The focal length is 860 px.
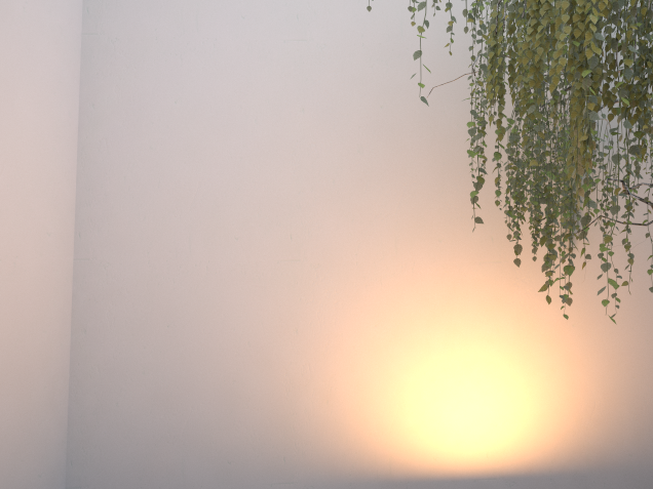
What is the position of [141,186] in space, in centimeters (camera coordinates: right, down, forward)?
(-68, -22, 376)

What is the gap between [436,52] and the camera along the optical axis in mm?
3556

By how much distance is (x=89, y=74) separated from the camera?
3825mm

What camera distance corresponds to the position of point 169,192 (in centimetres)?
374

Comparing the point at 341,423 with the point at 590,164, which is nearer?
the point at 590,164

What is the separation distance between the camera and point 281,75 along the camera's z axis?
3675 millimetres

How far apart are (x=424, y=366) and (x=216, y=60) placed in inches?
57.9

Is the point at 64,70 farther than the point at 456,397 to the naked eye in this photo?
Yes

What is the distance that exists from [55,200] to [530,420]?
6.48ft

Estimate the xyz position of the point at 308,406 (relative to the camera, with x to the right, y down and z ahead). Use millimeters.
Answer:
(-51, 641, 3578)

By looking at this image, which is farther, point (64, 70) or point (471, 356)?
point (64, 70)

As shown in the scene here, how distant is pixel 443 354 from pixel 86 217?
1473 millimetres

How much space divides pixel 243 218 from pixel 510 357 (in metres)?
1.19

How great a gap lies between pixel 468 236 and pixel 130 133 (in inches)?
53.8

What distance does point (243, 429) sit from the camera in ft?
11.9

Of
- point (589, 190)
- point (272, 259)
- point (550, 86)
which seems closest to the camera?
point (550, 86)

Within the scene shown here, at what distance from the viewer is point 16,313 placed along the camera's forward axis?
3.42 meters

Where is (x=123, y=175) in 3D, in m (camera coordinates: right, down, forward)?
(-0.75, -0.26, 3.77)

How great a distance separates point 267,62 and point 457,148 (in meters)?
0.82

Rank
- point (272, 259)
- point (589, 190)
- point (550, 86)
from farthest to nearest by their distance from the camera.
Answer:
point (272, 259)
point (589, 190)
point (550, 86)

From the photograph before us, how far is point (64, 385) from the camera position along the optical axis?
147 inches

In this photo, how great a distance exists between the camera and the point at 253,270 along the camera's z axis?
3653mm

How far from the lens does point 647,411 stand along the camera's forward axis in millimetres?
3296
